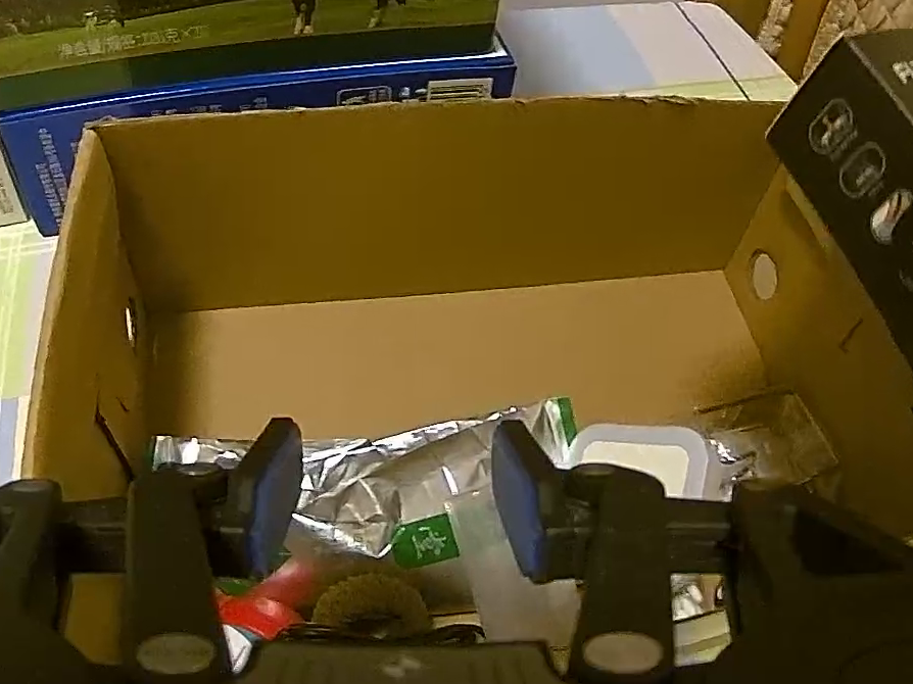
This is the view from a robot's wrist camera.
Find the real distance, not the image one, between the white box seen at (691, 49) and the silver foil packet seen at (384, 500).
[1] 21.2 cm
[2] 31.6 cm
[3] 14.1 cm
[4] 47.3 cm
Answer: [4]
